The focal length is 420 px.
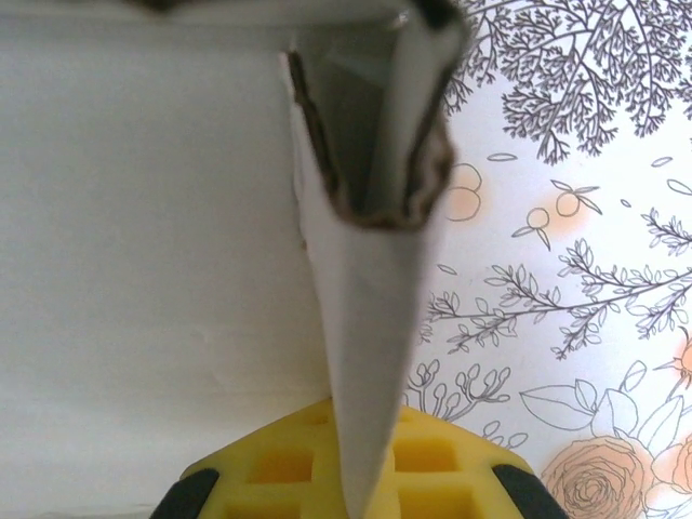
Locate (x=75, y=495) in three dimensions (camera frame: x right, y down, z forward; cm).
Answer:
(-8.7, 7.5, 13.2)

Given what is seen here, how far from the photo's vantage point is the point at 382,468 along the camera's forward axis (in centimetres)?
6.3

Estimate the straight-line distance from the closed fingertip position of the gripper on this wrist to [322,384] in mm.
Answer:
32

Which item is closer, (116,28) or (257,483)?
(257,483)

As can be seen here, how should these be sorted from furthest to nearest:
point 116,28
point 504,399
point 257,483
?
point 504,399 > point 116,28 > point 257,483

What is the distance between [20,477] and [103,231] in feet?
0.264

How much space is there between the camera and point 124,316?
0.121 meters

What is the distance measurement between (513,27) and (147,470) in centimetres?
16.5

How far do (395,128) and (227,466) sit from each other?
0.087 metres

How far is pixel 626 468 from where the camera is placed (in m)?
0.134

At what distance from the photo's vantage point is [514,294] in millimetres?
118

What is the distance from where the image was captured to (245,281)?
11.9cm

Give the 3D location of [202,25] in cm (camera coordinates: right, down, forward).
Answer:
(-3.7, -5.8, 10.4)

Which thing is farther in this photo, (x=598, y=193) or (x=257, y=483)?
(x=598, y=193)

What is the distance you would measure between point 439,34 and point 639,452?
0.459 feet

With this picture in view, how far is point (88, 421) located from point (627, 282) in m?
0.167

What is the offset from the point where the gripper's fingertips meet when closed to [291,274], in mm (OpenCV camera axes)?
(-17, -31, 25)

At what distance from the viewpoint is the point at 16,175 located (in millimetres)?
110

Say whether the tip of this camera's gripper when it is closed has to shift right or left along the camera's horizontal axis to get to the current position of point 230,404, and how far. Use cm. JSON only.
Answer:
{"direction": "left", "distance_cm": 3.7}

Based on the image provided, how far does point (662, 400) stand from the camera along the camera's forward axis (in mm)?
130

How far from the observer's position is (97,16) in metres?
0.100

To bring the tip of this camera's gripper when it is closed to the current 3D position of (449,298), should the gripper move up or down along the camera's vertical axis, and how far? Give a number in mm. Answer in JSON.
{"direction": "up", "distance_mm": 25}

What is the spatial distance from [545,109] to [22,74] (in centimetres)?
13.3

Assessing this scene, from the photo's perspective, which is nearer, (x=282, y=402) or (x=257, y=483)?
(x=257, y=483)

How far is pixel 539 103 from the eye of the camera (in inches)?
4.26

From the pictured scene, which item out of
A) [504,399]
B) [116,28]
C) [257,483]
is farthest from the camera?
[504,399]

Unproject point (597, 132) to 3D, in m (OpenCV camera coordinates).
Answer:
(0.066, -0.034, 0.111)
